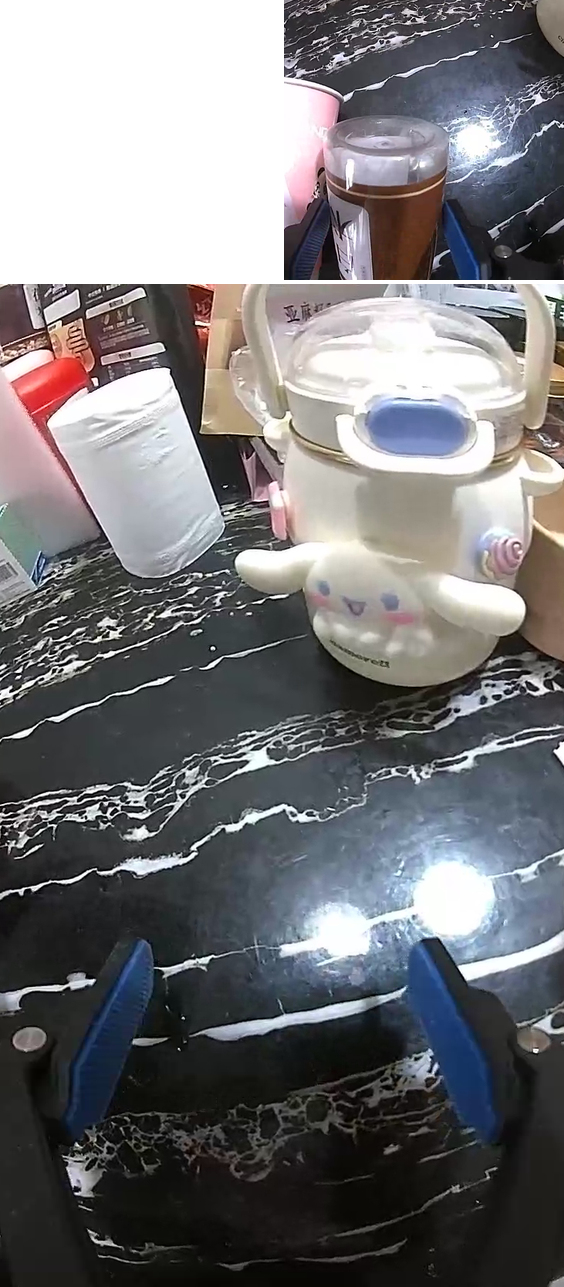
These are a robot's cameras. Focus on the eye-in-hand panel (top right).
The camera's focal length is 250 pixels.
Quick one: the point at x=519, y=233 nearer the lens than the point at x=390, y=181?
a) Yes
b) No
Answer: b)
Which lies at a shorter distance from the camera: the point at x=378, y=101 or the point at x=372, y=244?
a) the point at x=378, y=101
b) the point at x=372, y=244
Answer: b)
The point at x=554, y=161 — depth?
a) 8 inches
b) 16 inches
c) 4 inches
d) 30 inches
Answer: a)
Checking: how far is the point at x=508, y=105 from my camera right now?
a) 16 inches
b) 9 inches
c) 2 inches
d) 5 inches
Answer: b)
